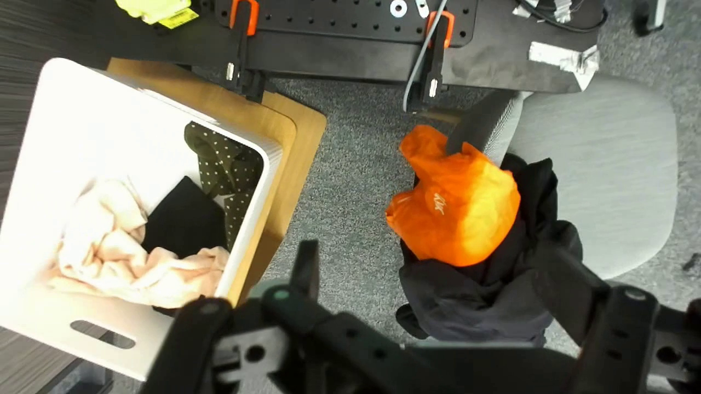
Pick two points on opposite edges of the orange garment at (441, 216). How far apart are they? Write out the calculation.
Actual size ≈ 18.3 cm
Edges: (422, 259), (473, 147)
Size in the image = √((473 − 422)² + (259 − 147)²) = 123 px
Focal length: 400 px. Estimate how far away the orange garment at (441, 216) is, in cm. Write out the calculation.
Depth = focal length × actual size / size in the image = 400 × 18.3 / 123 = 59.5 cm
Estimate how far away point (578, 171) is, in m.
0.844
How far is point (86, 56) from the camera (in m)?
0.780
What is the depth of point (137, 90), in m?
0.475
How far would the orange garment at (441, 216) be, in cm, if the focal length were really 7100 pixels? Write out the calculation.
Depth = focal length × actual size / size in the image = 7100 × 18.3 / 123 = 1056.3 cm
